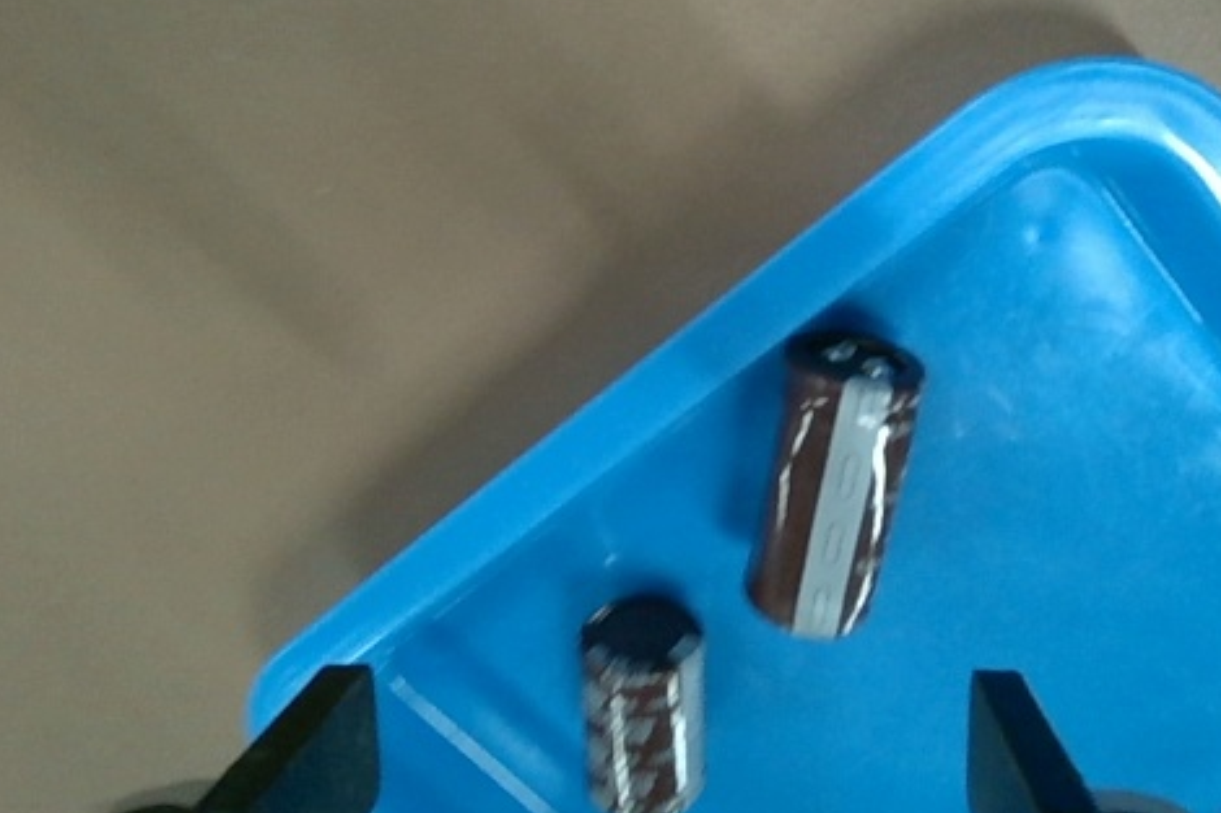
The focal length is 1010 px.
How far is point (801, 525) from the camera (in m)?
0.208
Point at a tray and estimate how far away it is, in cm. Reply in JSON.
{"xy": [1198, 507], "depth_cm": 23.2}
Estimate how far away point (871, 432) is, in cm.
19.8
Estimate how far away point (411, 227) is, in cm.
22.0
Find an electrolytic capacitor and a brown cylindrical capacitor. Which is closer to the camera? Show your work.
Electrolytic capacitor: at (642, 642), depth ≈ 23.3 cm
Brown cylindrical capacitor: at (850, 385), depth ≈ 19.6 cm
Comparison: 19.6 < 23.3
Closer to the camera: brown cylindrical capacitor
